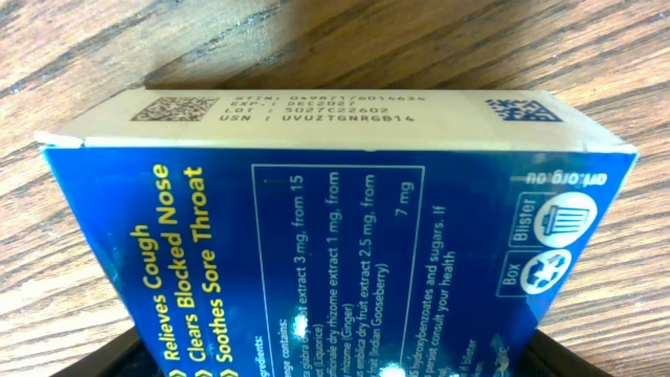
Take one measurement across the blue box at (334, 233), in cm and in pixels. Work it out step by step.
True size: about 7.7 cm
Opposite edges: (84, 233), (592, 233)
Size in the image = 592 - 84 = 508 px
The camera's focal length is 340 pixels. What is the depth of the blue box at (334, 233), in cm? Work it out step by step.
Distance = focal length * true size / size in the image = 340 * 7.7 / 508 = 5.2 cm
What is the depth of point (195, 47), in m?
0.066
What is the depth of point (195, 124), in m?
0.049
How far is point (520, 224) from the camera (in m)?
0.049
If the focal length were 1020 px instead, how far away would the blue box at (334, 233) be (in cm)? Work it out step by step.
Distance = focal length * true size / size in the image = 1020 * 7.7 / 508 = 15.5 cm
